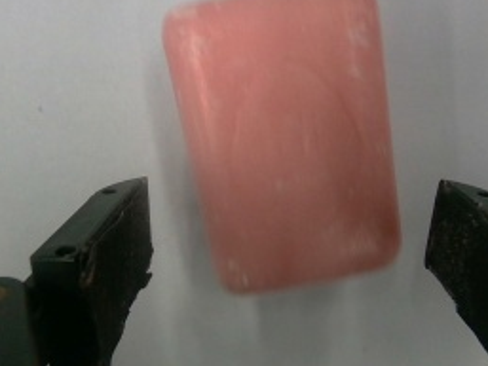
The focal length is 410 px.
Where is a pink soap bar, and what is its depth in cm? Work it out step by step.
Position in the image: (285, 131)
Edge pixels: (190, 156), (387, 116)
Size in pixels = sqrt((387 - 190)^2 + (156 - 116)^2) = 201 px
Physical size: about 5.1 cm
Depth = focal length * physical size / size in pixels = 410 * 5.1 / 201 = 10.4 cm
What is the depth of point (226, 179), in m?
0.104
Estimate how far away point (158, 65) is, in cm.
12.5
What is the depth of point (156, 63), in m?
0.125
